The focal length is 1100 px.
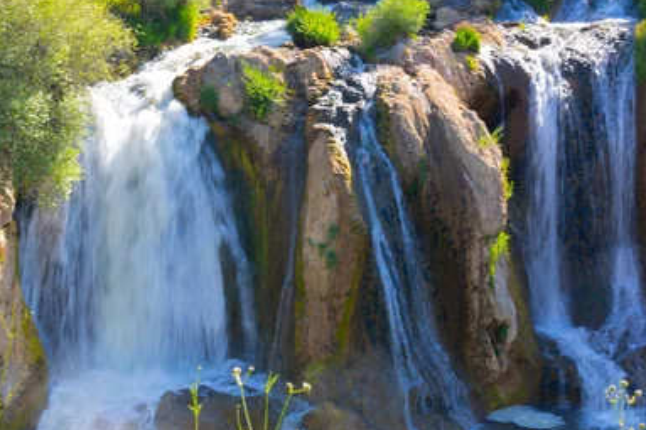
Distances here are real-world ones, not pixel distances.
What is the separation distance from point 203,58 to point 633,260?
7797mm

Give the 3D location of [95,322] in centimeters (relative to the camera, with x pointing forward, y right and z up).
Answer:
(1497, -313, -148)

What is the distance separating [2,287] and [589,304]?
8902 mm

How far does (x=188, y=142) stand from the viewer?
1584 centimetres

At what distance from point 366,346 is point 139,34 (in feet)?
27.8

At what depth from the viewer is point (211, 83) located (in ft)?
52.9

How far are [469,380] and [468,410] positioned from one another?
50 cm

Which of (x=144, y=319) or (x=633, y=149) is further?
(x=633, y=149)

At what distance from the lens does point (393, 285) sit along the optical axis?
14468 mm

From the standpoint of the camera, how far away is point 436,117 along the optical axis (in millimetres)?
15566

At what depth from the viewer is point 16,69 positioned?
1450cm

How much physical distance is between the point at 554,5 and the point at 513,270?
830 centimetres

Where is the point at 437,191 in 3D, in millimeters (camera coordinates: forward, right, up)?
(15151, 1578, 324)

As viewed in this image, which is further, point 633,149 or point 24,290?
point 633,149

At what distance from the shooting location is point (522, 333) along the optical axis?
1529cm

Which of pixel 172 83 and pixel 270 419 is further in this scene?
pixel 172 83

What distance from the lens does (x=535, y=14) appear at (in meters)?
21.7

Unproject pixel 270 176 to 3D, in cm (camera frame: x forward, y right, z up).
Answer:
(1518, -72, 54)

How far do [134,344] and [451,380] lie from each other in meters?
4.32

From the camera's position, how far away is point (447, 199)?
1507cm

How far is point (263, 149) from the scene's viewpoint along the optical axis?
15.3 meters
